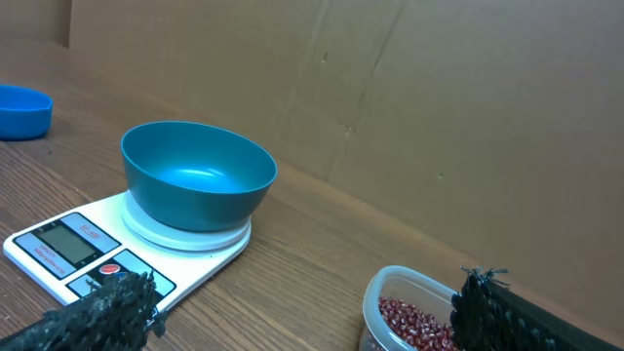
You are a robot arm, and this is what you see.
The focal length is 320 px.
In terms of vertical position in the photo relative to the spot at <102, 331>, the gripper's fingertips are further up.
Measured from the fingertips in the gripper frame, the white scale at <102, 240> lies 19.9 cm left, 11.1 cm down and 17.4 cm forward.
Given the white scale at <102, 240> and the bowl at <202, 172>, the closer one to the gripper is the white scale.
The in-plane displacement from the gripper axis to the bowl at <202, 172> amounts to 14.5 cm left and 10.1 cm down.
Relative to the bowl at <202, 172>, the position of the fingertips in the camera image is lower.
